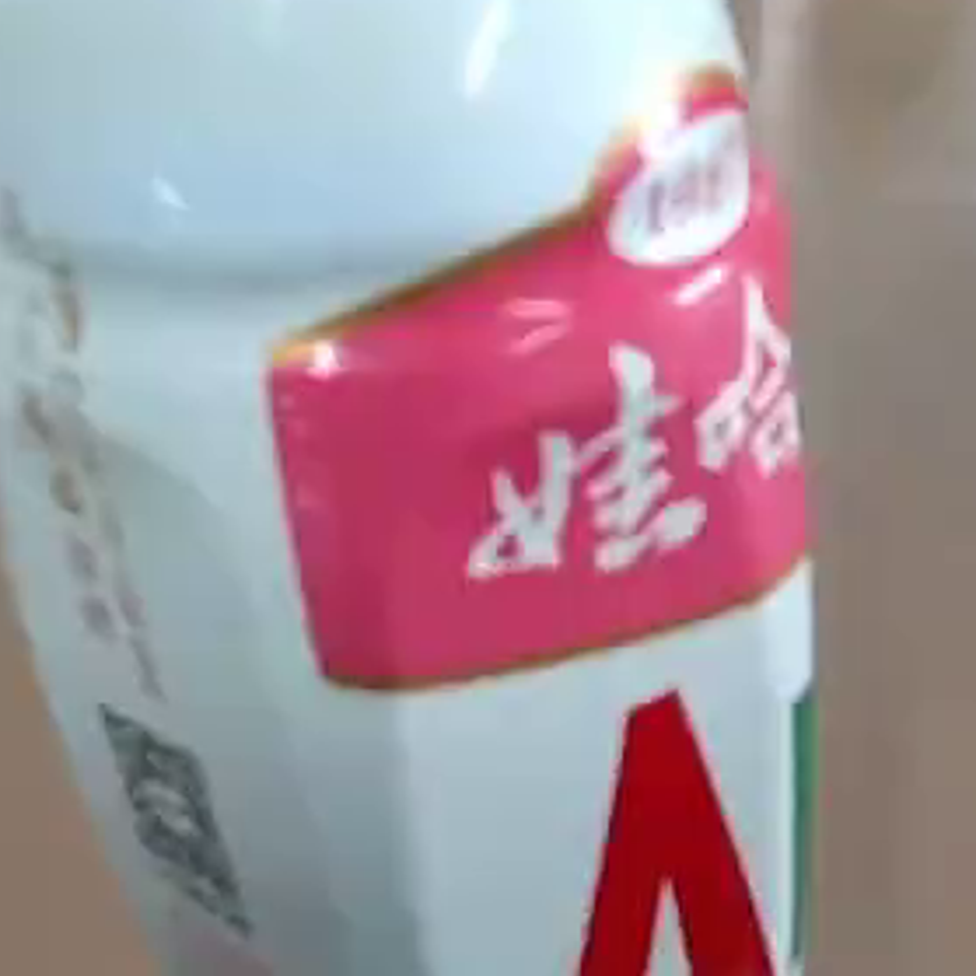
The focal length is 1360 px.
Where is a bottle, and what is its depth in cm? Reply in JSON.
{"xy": [386, 369], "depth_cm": 6.3}
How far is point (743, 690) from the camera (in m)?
0.081
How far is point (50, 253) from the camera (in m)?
0.067
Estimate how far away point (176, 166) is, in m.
0.062
